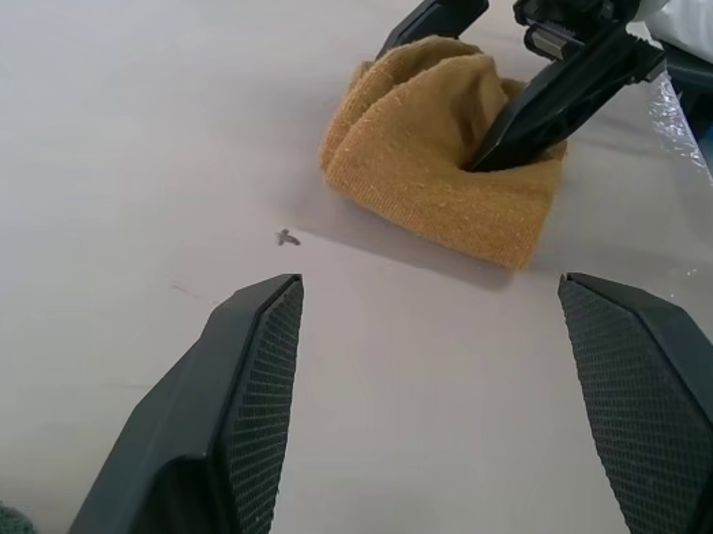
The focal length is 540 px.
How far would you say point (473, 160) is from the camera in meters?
0.197

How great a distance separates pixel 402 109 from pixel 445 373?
0.296 ft

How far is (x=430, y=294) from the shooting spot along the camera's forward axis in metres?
0.176

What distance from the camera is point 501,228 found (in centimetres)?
17.8

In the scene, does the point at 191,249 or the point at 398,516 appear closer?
the point at 398,516

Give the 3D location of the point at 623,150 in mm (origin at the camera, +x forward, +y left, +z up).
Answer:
(248, -127, 56)

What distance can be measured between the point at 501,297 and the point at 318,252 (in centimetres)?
6.3

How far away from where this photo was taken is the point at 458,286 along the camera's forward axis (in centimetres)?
18.0

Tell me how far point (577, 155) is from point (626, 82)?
4.9 cm

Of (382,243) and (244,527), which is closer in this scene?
(244,527)

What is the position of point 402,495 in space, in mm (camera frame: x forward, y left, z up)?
(129, -11, -54)

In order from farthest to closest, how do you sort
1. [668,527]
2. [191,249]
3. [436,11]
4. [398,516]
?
[436,11] > [191,249] > [398,516] > [668,527]

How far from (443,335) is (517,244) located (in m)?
0.041

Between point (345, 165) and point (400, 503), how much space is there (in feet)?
0.353

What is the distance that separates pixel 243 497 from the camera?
0.217ft

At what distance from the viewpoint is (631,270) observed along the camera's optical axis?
19.5 centimetres

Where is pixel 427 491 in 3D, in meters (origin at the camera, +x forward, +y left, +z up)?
(0.131, -0.017, -0.054)

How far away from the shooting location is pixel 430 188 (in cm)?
18.3

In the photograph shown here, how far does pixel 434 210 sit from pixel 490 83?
2.29 inches

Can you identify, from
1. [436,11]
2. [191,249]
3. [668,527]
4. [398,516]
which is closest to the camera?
[668,527]

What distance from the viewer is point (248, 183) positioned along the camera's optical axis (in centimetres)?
20.0

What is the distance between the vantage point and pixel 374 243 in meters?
0.188
